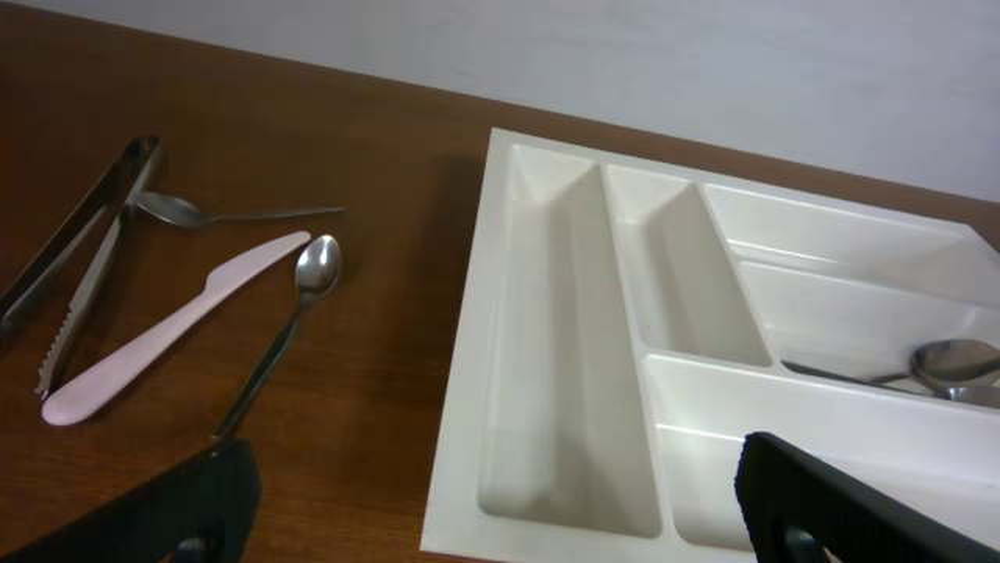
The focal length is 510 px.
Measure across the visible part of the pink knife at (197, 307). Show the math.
True size ≈ 16.2 cm
Opposite edges: (49, 422), (294, 233)
Size in the image = √((294 − 49)² + (422 − 233)²) = 309 px
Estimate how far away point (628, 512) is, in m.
0.213
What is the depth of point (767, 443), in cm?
8.7
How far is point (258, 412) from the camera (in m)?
0.247
